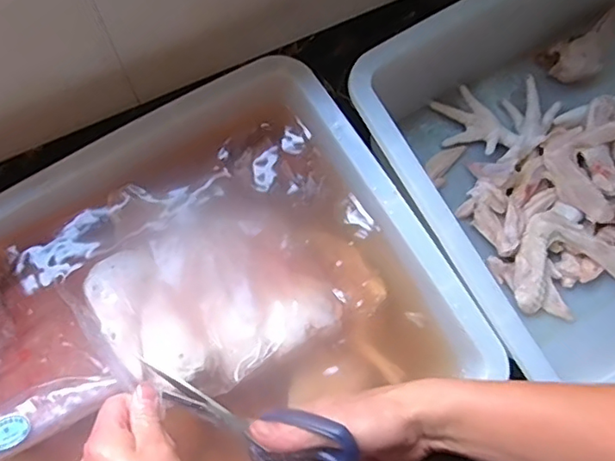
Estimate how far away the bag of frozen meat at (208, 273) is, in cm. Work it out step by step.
Edges: (17, 271), (301, 123)
Real span ≈ 29.7 cm
Span in the image = √((301 - 17)² + (271 - 123)²) = 320 px
Focal length ≈ 560 px
Distance = focal length · real span / span in the image = 560 · 29.7 / 320 = 52.0 cm
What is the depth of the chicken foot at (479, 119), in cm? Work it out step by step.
Edges: (432, 100), (489, 155)
Real span ≈ 9.7 cm
Span in the image = √((489 - 432)² + (155 - 100)²) = 79 px
Distance = focal length · real span / span in the image = 560 · 9.7 / 79 = 68.8 cm
